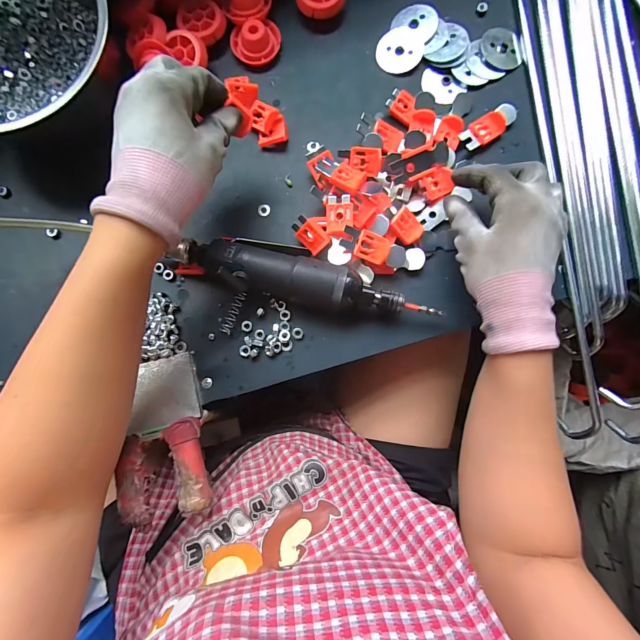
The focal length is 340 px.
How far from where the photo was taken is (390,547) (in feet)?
0.812

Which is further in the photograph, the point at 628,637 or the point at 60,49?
the point at 60,49

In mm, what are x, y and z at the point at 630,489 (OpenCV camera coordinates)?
(427, 232, 462)

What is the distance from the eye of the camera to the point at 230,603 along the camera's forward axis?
19.8 cm

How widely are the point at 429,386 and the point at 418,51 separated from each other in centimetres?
35.2

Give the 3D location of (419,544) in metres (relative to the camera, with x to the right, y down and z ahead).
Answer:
(0.069, 0.155, 0.233)

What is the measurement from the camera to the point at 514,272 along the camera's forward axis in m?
0.242

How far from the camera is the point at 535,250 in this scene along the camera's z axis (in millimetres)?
242

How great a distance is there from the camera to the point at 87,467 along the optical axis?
241mm

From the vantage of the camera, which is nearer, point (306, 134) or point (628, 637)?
point (628, 637)

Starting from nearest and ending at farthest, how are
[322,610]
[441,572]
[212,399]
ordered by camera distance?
[322,610] < [441,572] < [212,399]

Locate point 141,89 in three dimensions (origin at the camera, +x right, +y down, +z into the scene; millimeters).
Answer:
(-111, -144, 210)

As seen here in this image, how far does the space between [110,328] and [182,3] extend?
0.337 m

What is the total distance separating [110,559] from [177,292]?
31.9 centimetres

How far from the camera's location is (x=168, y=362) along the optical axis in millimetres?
319

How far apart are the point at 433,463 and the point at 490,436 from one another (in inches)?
6.47

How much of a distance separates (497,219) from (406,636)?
10.88 inches

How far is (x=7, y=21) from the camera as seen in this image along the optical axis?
1.061 ft

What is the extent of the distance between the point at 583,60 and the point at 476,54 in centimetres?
11.0

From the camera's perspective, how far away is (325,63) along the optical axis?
34.8 centimetres

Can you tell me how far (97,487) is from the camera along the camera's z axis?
249 mm

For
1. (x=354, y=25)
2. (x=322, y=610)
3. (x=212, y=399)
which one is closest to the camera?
(x=322, y=610)
